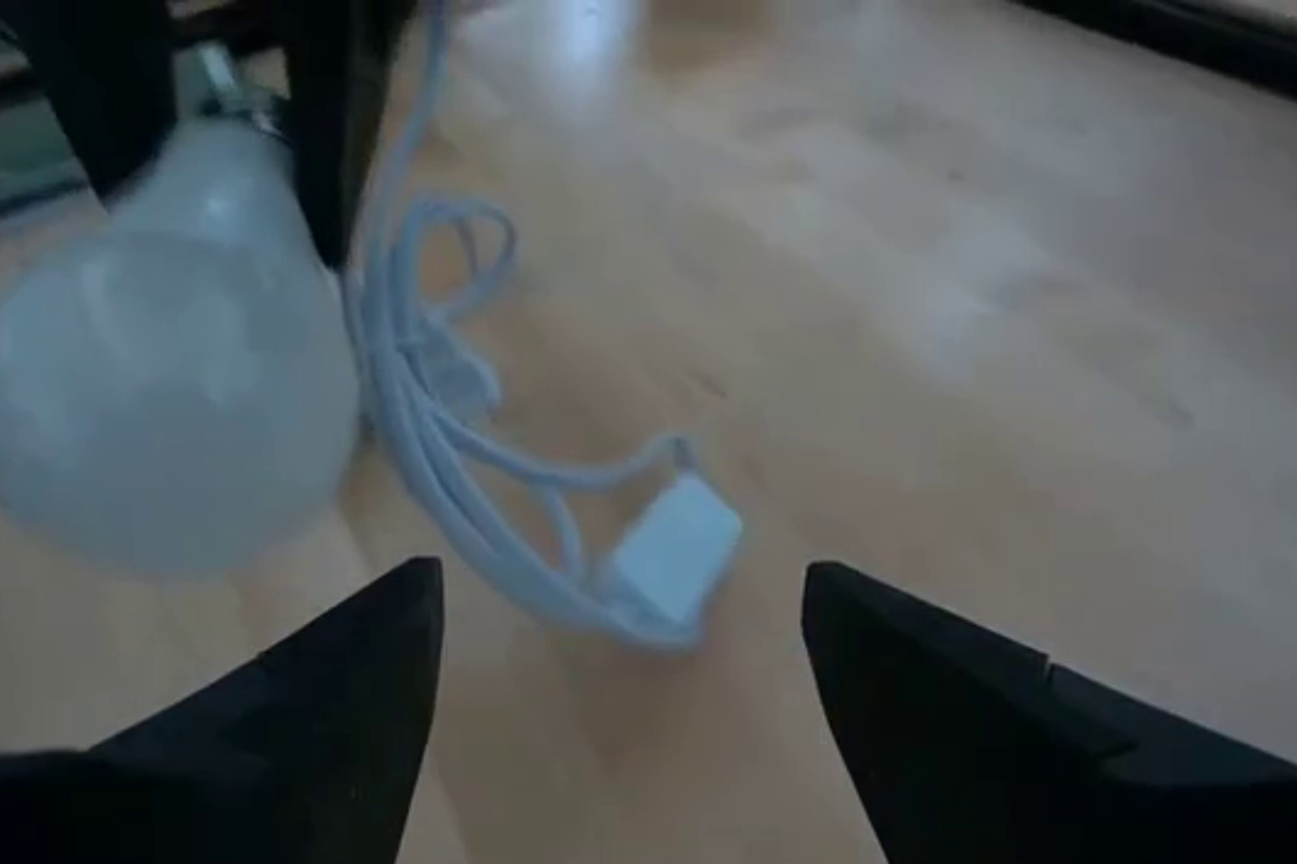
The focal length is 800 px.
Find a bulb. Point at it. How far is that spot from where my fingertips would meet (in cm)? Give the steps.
Where the fingertips would meet: at (631, 581), depth: about 10.9 cm
Bulb: at (162, 405), depth: about 11.2 cm
Forward = object depth - fingertip depth = 11.2 - 10.9 = 0.3 cm
Right of the fingertips: about -6.6 cm
Down from the fingertips: about -2.4 cm
Distance = sqrt(forward^2 + right^2 + down^2) = sqrt(0.3^2 + (-6.6)^2 + (-2.4)^2) = 7.0 cm
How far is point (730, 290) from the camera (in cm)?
33.7
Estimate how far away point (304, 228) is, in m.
0.148
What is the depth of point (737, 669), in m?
0.226
